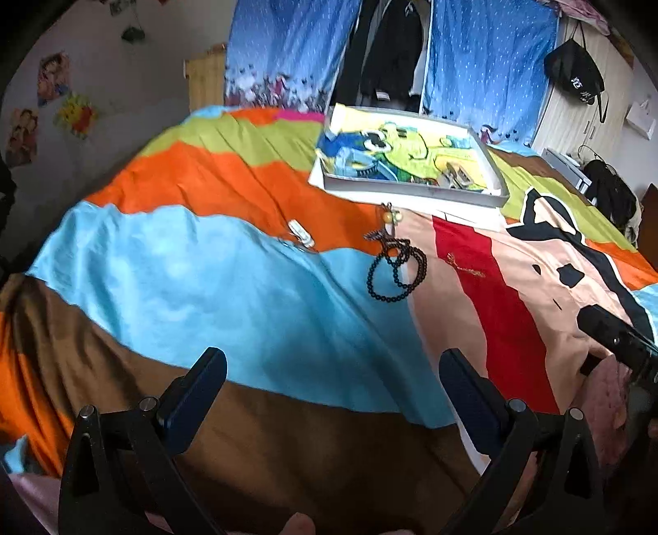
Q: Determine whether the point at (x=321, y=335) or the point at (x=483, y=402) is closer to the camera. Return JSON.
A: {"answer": "point at (x=483, y=402)"}
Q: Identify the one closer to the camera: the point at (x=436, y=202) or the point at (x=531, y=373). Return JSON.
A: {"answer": "point at (x=531, y=373)"}
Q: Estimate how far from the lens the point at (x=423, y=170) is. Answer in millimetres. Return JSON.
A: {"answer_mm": 416}
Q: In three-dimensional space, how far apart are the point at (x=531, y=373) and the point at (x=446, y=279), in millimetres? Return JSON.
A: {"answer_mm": 167}
